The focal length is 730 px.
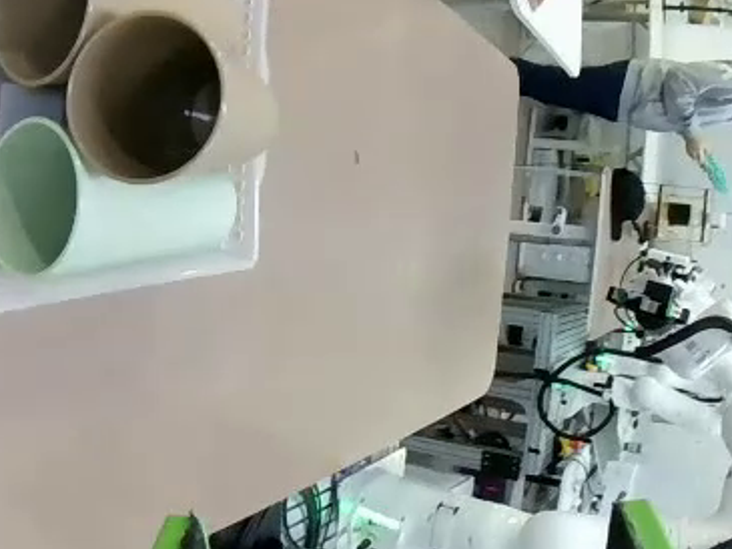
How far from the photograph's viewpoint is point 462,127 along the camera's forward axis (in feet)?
3.359

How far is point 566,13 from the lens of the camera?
1.515 m

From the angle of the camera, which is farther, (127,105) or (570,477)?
(570,477)

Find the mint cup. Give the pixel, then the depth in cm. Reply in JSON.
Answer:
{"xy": [117, 209], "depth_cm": 37.1}

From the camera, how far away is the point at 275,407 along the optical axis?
2.230 ft

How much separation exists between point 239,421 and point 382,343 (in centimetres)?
27.4

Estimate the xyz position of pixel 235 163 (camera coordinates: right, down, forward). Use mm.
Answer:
(-72, -61, 393)

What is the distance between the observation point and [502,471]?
9.449ft

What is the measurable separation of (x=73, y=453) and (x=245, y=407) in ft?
0.649

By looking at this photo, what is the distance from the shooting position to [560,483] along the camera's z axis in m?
2.831

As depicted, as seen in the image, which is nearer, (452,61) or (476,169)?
(452,61)

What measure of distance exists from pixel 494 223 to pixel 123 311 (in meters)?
0.799

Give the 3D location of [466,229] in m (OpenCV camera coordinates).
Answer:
(0.150, -0.068, 1.081)

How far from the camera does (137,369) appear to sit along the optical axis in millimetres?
516

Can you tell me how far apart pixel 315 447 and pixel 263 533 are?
0.229m

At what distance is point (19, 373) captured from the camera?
420 millimetres

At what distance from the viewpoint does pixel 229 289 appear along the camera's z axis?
1.979ft

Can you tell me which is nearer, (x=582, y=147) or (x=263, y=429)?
(x=263, y=429)
